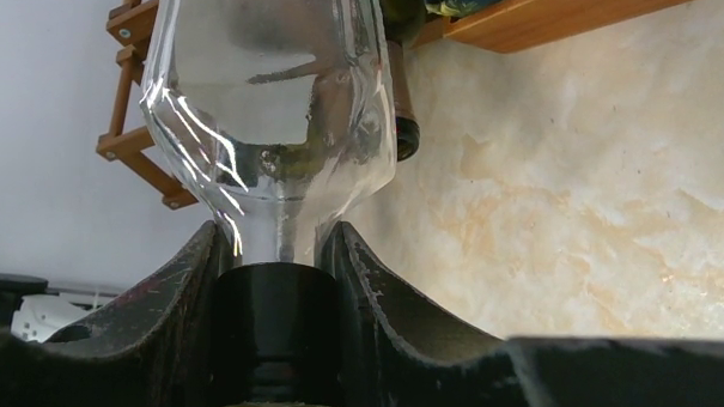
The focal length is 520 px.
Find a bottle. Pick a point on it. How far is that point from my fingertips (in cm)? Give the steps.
Where the fingertips would meet: pixel (279, 232), depth: about 14.9 cm
Bottle: pixel (266, 85), depth: about 12.4 cm
Forward = object depth - fingertip depth = 12.4 - 14.9 = -2.5 cm
Right of the fingertips: about -0.3 cm
Down from the fingertips: about -3.8 cm
Straight-line distance = sqrt(forward^2 + right^2 + down^2) = sqrt((-2.5)^2 + (-0.3)^2 + (-3.8)^2) = 4.6 cm
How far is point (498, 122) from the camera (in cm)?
31.9
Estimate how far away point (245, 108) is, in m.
0.123
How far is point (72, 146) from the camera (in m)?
0.698
